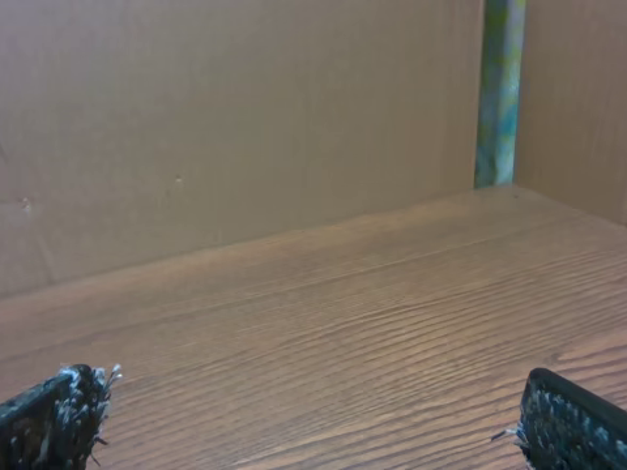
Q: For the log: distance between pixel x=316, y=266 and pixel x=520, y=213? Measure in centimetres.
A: 31.3 cm
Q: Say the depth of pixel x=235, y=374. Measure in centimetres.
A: 38.0 cm
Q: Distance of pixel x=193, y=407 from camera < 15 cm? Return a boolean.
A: false
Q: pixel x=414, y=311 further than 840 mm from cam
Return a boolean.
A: false
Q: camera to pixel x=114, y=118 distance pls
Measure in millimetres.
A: 535 mm
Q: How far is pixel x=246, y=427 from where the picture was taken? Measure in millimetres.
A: 324 mm
